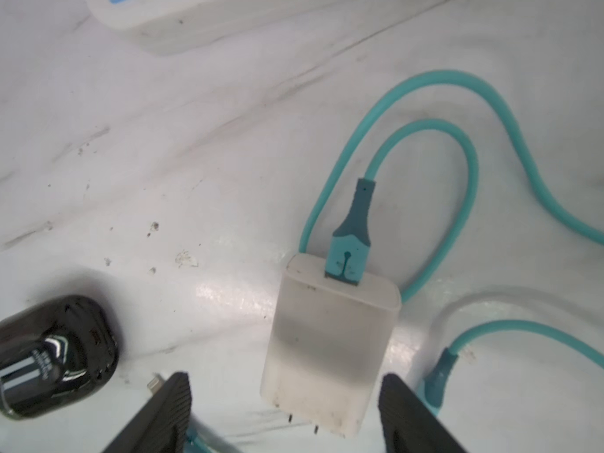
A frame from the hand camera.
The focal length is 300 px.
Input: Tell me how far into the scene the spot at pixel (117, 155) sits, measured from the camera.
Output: 14.8 centimeters
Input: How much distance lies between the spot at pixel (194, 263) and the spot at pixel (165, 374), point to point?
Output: 6.6 centimeters
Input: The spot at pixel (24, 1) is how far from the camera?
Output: 14.5 centimeters
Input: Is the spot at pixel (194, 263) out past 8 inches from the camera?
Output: No
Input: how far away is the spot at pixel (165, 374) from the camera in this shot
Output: 16.4 centimeters
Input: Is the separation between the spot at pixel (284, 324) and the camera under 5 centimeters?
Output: No
